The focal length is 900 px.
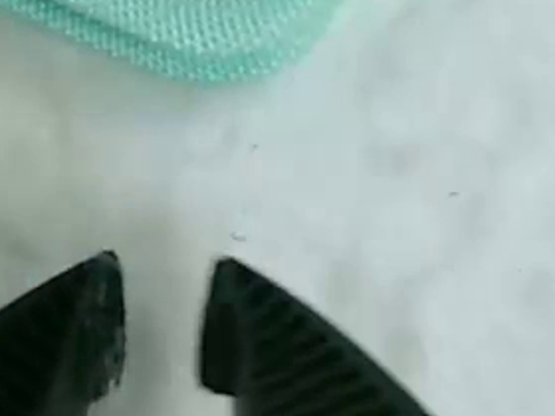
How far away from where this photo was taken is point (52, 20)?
15.2 cm

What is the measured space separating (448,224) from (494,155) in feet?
0.049

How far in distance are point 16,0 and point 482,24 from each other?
3.24 inches

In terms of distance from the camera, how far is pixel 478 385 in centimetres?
16.1

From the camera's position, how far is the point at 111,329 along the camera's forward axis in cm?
12.9

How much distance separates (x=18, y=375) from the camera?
10.7cm

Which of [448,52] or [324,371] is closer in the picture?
[324,371]

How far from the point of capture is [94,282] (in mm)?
126

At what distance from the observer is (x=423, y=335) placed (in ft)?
0.528

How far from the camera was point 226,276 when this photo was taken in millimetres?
126

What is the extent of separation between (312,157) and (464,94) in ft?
0.097

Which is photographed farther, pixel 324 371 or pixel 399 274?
pixel 399 274

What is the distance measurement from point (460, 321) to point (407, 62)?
4.6cm

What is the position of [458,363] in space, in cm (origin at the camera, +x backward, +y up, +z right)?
(-16.1, -2.6, 3.0)

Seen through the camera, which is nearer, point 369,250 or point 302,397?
point 302,397

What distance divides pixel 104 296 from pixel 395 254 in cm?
5.8

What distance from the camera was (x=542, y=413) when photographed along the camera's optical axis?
6.31 inches

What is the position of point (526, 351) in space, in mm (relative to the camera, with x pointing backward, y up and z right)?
(-162, -24, 41)

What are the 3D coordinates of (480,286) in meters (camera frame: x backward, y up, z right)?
(-0.164, -0.013, 0.035)

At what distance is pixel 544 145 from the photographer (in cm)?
16.7
